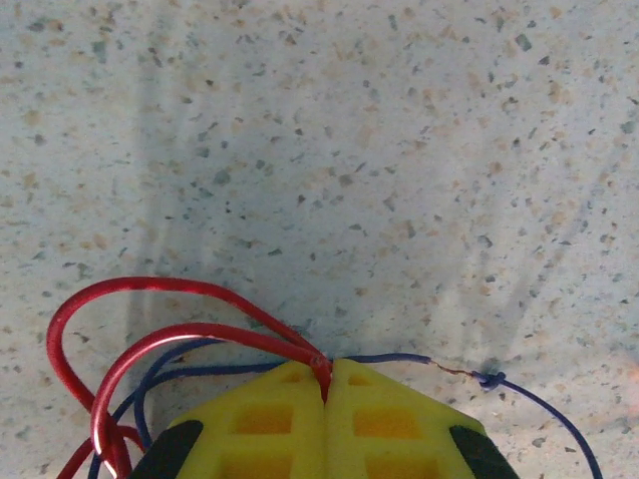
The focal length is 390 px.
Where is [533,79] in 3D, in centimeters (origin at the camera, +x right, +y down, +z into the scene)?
(5.6, -4.2, 10.1)

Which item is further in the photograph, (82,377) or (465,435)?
(82,377)

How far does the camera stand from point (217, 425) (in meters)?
0.06

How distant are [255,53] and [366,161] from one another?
0.04 m

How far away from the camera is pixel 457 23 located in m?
0.10

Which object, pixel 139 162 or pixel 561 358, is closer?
pixel 139 162

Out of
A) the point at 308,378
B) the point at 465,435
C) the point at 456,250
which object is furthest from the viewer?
the point at 456,250

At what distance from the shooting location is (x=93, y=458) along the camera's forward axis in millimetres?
89

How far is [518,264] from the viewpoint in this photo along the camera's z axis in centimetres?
10.7

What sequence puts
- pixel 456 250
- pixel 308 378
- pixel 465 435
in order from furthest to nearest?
1. pixel 456 250
2. pixel 308 378
3. pixel 465 435

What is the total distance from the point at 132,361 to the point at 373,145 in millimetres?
74

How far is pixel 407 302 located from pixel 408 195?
28 mm

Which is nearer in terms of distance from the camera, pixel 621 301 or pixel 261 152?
pixel 261 152

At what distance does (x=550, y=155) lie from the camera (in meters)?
0.10

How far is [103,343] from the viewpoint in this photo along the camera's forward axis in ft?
0.29

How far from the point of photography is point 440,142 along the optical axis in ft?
0.32

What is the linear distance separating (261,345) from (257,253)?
2.1 centimetres

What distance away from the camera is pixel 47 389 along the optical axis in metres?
0.09

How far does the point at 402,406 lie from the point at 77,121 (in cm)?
8.7

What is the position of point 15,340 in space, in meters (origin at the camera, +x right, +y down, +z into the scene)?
(-0.067, 0.022, 0.085)

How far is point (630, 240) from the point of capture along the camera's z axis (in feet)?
0.37

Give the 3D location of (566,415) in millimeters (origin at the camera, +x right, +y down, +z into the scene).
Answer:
(75, 53, 117)

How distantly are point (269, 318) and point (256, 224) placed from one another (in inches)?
0.90
